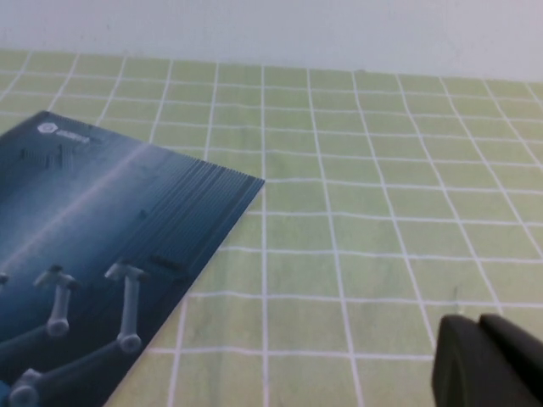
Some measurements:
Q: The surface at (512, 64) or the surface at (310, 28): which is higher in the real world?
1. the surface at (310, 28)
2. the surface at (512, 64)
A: 1
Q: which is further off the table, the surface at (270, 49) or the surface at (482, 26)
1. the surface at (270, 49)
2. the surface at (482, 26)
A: 2
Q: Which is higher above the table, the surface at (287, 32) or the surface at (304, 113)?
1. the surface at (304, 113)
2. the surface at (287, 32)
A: 2
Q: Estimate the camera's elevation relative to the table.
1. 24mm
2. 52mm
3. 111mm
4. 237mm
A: 4
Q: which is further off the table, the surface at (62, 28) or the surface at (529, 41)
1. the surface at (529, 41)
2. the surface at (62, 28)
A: 1
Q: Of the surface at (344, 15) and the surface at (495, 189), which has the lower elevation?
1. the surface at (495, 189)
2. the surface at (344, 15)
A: 1
